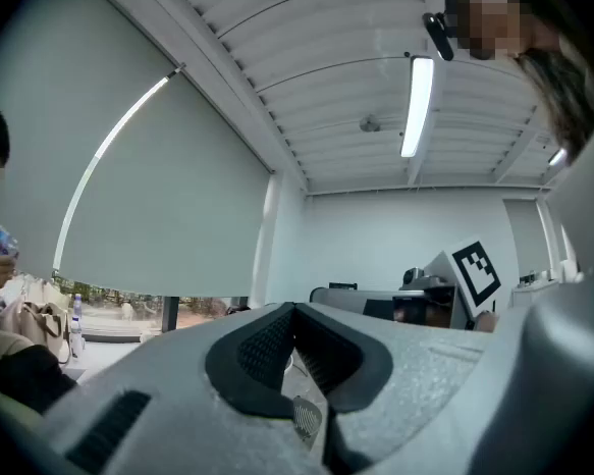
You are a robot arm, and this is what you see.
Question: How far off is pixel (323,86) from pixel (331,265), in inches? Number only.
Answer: 101.4

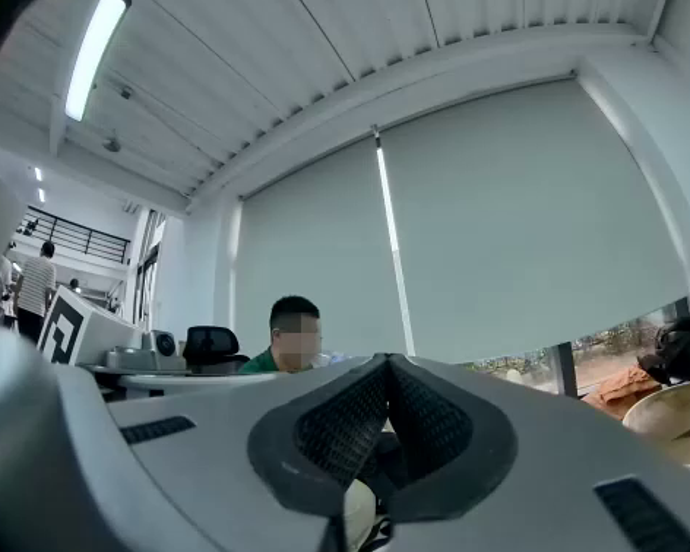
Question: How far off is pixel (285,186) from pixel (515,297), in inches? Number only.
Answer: 82.1

